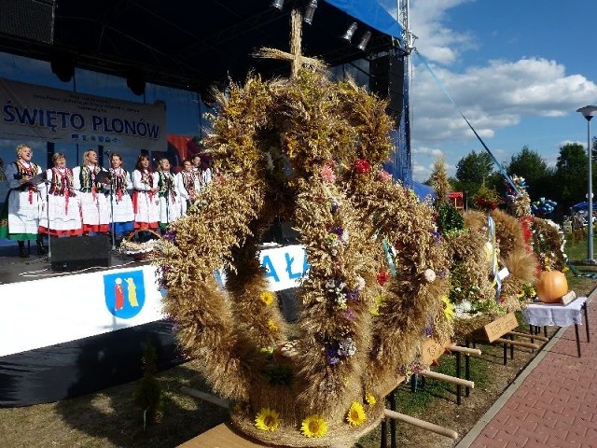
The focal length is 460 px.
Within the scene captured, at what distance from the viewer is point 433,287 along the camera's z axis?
9.70ft

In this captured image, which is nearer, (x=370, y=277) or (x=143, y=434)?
(x=370, y=277)

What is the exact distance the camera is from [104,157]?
1090 centimetres

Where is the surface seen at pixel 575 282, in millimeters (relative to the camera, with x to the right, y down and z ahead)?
(6683, 1409, 11188)

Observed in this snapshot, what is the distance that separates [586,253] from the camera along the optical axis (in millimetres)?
17406

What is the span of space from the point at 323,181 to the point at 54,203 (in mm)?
6566

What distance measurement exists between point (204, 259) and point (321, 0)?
6902 millimetres

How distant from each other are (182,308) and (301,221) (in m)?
0.88

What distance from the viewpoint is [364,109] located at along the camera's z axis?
305 cm

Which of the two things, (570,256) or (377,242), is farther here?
(570,256)

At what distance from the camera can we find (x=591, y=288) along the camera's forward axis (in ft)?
34.5

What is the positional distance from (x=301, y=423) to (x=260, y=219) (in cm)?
139

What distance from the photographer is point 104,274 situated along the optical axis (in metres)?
5.07

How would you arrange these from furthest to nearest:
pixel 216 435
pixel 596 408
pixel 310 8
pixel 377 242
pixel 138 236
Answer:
1. pixel 138 236
2. pixel 310 8
3. pixel 596 408
4. pixel 377 242
5. pixel 216 435

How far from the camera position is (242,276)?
3.71 meters

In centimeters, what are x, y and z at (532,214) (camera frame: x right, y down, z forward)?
(415, -17, 822)

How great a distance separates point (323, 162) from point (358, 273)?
700 mm

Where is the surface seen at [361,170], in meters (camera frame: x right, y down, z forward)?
(0.41, -0.35, 3.03)

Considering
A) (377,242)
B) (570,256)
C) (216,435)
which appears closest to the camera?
(216,435)

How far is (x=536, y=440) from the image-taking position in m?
3.97

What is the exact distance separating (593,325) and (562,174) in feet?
177

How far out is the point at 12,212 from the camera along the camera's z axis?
7.45m
